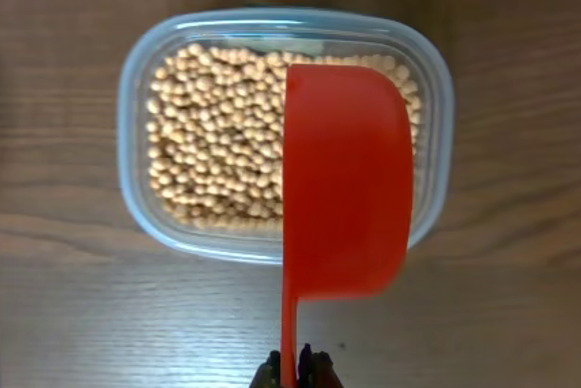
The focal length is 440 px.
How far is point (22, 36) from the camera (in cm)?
27.9
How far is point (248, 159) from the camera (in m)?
0.23
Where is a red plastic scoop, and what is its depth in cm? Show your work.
Location: (347, 149)
Edge pixels: (285, 227), (409, 228)
Apparent span = sqrt((409 - 285)**2 + (228 - 227)**2) = 124 px
Real span ~ 2.6 cm
Distance from the camera = focal length * real span / apparent span = 440 * 2.6 / 124 = 9.2 cm
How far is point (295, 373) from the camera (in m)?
0.09
